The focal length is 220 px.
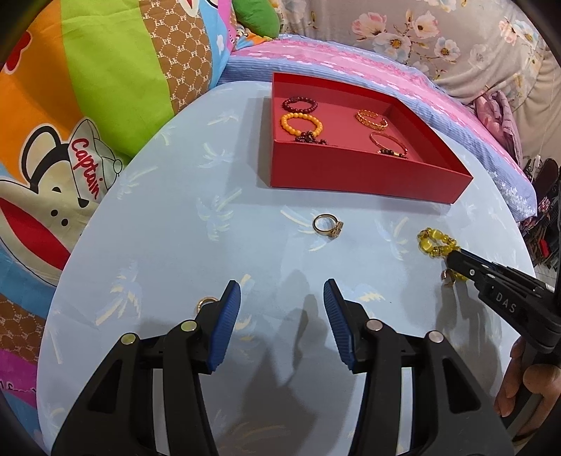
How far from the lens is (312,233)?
170 mm

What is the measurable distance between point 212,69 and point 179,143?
0.771 feet

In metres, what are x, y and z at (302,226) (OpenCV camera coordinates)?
(0.018, -0.001, 0.172)

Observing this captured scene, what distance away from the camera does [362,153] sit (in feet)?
0.52

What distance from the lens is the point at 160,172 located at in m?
0.19

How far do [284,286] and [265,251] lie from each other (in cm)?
2.9

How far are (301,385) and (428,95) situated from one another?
0.92 metres

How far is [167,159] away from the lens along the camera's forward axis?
0.668 feet

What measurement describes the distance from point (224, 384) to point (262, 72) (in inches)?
21.71

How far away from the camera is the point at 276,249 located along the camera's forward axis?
0.518 ft

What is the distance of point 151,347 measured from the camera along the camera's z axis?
67 mm

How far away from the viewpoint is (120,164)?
0.22 m

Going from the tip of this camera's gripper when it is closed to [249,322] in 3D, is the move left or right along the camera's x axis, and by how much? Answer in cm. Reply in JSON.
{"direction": "left", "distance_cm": 1.9}

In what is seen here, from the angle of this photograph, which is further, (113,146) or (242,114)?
(242,114)

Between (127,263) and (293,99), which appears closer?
(127,263)

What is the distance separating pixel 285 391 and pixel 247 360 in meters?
0.03

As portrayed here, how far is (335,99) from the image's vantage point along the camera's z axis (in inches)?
12.90

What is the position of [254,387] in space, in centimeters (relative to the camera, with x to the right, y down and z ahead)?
(-1.5, 9.4, 10.1)

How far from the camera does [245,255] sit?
15.2 cm

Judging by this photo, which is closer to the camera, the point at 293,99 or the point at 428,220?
the point at 428,220

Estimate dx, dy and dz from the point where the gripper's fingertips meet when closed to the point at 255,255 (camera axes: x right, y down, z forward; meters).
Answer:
(-0.018, -0.015, 0.022)

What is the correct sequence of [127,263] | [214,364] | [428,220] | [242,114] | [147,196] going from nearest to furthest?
1. [214,364]
2. [127,263]
3. [147,196]
4. [428,220]
5. [242,114]

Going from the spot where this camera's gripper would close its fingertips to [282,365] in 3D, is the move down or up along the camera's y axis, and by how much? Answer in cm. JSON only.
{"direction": "down", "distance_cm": 4.8}

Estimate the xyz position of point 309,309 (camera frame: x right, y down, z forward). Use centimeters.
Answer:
(1.9, 5.4, 13.4)

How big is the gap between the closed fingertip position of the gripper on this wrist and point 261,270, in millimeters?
21

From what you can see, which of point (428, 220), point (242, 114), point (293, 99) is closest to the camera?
point (428, 220)

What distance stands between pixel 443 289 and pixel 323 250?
0.401ft
